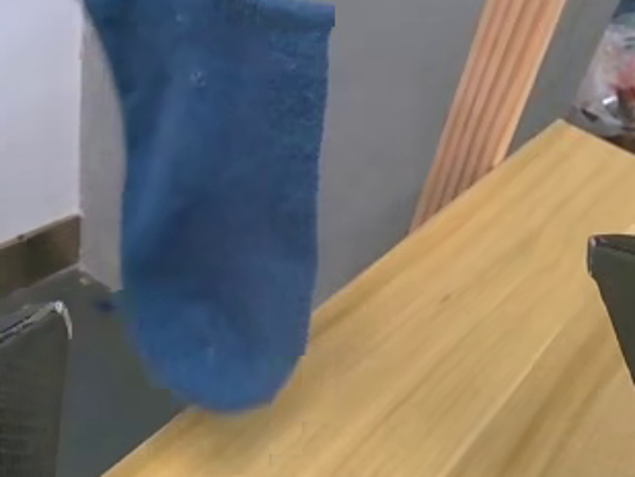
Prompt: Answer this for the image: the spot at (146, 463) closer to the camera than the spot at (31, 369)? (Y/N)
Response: N

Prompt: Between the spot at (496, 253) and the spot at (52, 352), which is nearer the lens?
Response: the spot at (52, 352)

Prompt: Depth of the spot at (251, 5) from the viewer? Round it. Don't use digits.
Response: twenty-one centimetres

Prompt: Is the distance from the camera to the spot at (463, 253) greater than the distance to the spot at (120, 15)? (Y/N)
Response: Y

